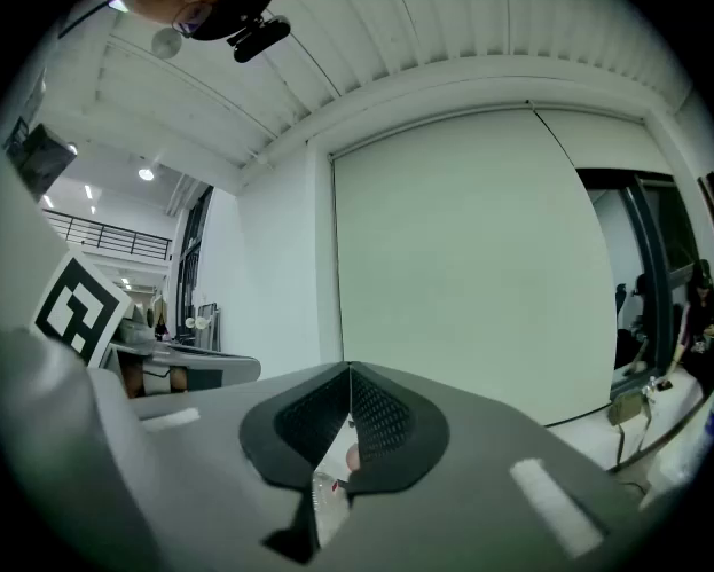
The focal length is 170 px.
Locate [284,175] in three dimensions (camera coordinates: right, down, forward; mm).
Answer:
(-560, -854, 1148)

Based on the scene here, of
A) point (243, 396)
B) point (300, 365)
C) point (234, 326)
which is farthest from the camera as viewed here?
point (234, 326)

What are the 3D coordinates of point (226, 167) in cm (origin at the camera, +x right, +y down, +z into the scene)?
(-130.1, -117.1, 126.7)

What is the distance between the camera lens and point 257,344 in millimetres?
1086

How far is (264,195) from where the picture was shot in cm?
124.2

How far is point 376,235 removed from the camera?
95.4 cm

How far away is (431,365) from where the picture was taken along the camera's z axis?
761 millimetres

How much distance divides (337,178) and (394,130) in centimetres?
53.5

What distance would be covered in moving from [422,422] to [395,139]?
4.564 feet

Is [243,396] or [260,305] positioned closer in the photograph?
[243,396]

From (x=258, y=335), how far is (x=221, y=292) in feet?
2.422

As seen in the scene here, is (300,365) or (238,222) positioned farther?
(238,222)

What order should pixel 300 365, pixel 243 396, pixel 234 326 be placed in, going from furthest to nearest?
pixel 234 326 > pixel 300 365 > pixel 243 396

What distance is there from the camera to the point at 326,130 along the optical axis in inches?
39.30

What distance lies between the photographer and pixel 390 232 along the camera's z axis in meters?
0.917

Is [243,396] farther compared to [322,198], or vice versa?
[322,198]

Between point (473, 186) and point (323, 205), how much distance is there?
0.873 metres

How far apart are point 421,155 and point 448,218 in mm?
461

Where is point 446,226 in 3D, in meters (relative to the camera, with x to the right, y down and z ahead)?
(0.447, -0.296, 0.784)

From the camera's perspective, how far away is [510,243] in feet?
2.097

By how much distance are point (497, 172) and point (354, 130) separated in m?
0.975

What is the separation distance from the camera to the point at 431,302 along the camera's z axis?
0.793 m

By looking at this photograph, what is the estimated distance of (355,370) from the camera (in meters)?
0.095
